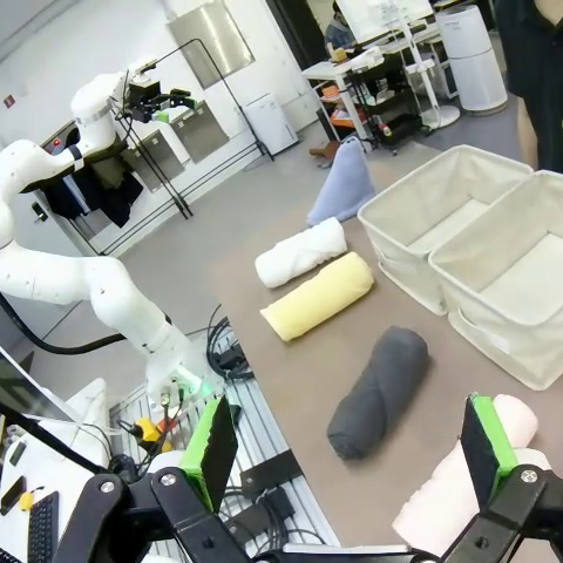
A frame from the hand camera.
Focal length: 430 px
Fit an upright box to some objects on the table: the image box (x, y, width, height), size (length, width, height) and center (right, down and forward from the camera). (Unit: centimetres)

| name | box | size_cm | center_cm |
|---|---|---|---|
| dark gray rolled towel | [327, 326, 102, 134] | [20.3, 6.5, 7.8] | [14.6, 17.2, 58.2] |

